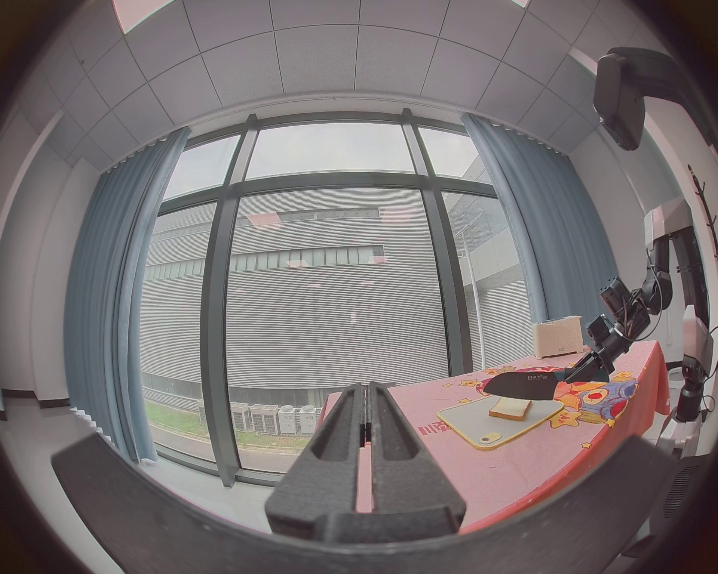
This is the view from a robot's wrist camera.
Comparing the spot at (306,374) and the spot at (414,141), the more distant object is the spot at (414,141).
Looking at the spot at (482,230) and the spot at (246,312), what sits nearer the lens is the spot at (246,312).
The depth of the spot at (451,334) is 1.104m.
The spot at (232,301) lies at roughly 1.104m from the camera.
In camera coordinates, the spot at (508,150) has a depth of 1.223m.
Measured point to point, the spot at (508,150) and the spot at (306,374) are 2.326m apart.
